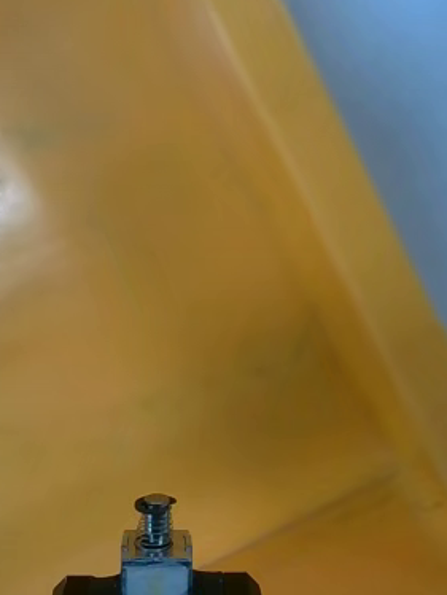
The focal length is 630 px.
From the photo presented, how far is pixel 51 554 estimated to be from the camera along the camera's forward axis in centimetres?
23.3

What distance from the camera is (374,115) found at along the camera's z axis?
210mm

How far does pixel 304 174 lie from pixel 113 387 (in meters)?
0.11

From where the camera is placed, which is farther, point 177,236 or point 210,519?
point 210,519

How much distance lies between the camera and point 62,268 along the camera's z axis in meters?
0.21

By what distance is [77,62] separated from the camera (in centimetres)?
19.4

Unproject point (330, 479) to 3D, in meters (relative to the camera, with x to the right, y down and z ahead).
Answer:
(0.039, 0.067, 0.235)

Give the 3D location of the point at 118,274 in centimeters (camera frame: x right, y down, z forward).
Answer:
(-3.6, -0.8, 21.1)

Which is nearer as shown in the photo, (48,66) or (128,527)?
(48,66)

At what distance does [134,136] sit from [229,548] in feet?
0.51

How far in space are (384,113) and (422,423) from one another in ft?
0.34

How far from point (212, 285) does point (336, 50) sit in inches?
3.38

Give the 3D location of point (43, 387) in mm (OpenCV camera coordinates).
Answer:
(-64, 32, 218)

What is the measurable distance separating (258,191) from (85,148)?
0.06m

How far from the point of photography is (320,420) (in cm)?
23.0

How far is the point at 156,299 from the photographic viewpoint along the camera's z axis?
0.21 meters

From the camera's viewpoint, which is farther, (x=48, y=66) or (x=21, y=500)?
(x=21, y=500)

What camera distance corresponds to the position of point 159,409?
8.80 inches

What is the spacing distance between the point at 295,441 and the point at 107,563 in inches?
3.40

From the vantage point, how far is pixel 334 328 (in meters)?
0.22

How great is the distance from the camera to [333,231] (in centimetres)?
14.8
